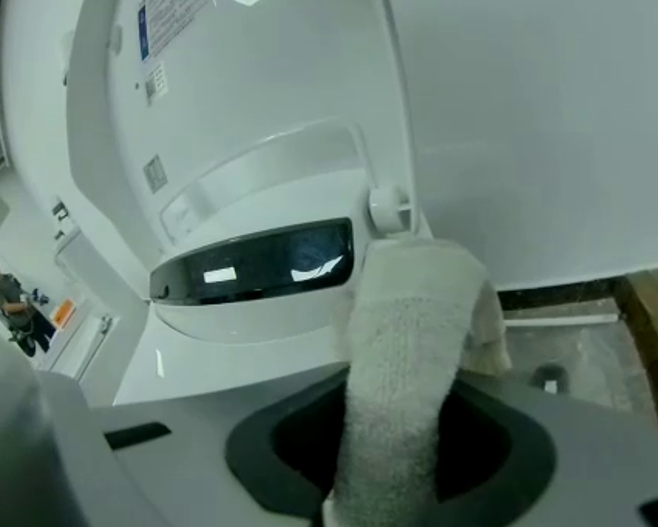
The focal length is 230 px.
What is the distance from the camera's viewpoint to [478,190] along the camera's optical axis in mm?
329

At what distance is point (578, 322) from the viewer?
33.5 centimetres

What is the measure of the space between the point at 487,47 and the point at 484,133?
0.413 ft

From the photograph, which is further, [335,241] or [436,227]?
[436,227]

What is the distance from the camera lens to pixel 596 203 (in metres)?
0.232

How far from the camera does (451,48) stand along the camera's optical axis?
20.8cm

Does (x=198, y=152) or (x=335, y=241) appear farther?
(x=198, y=152)

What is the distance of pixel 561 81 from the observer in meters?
0.160

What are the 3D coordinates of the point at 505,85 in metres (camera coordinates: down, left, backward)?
(-0.249, -0.227, -0.207)

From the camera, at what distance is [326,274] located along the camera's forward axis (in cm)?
14.4

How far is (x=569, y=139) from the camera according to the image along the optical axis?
0.667ft

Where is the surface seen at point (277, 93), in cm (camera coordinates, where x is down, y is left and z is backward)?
(-13.4, 4.8, -16.5)

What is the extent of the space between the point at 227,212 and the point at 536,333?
2.072 feet

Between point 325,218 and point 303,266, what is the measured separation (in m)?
0.033

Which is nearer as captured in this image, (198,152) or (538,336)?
(198,152)

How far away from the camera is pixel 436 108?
27.3cm

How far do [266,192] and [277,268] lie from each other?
10.7 centimetres
